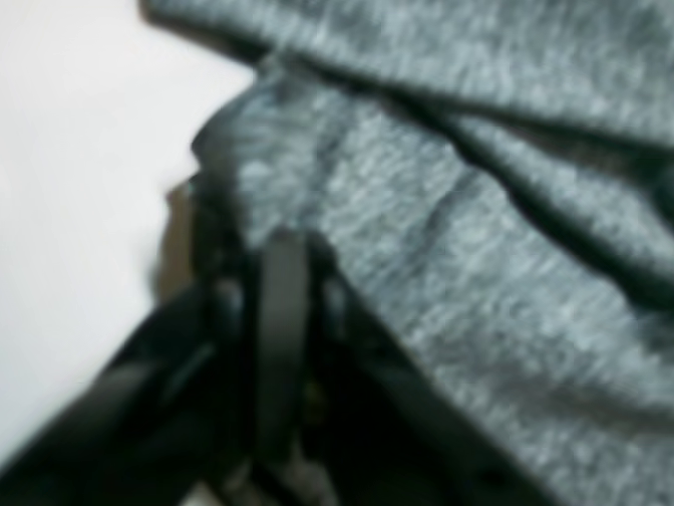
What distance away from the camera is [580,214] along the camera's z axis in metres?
0.135

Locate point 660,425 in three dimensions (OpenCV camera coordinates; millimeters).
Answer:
(69, 38, 124)

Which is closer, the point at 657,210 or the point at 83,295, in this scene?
the point at 83,295

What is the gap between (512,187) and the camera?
13.6 cm

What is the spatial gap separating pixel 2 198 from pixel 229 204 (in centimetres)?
5.0

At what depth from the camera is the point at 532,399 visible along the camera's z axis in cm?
11.8

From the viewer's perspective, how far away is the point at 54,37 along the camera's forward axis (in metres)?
0.126

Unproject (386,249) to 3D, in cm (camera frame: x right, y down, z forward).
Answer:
(1.0, 0.0, 12.2)

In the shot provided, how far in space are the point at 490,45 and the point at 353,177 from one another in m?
0.050

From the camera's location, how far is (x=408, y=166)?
0.435 feet

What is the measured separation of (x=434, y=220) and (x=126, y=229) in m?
0.069

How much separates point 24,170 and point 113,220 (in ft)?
0.072

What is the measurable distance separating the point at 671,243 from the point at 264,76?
0.106 m

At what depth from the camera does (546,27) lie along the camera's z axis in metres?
0.147

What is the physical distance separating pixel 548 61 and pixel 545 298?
5.9cm

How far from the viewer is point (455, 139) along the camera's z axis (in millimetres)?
138

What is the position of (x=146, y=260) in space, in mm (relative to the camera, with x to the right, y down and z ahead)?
(-41, 2, 114)

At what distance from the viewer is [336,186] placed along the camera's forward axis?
0.406 ft

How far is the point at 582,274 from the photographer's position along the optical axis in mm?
136

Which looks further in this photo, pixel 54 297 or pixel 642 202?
pixel 642 202
